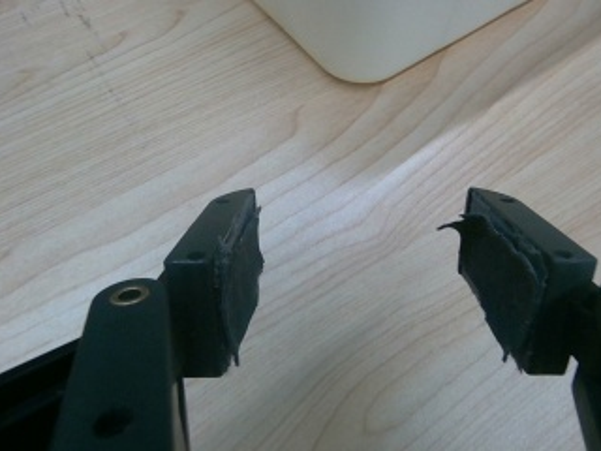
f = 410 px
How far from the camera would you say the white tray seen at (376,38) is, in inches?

6.9

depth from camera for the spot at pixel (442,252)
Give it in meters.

0.160

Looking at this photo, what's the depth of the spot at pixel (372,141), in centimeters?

18.6

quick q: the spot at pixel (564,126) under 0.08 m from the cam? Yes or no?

No

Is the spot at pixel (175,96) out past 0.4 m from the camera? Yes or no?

No

